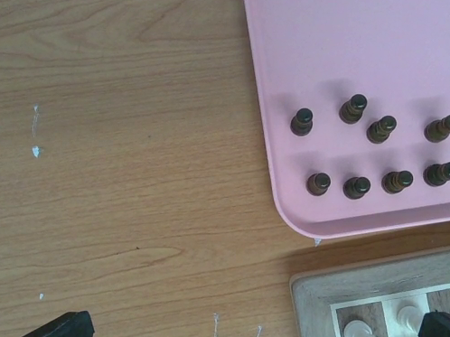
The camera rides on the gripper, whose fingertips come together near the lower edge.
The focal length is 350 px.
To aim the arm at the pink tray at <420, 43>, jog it 12.2cm right and 7.2cm up.
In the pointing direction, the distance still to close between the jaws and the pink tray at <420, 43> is 21.6cm.
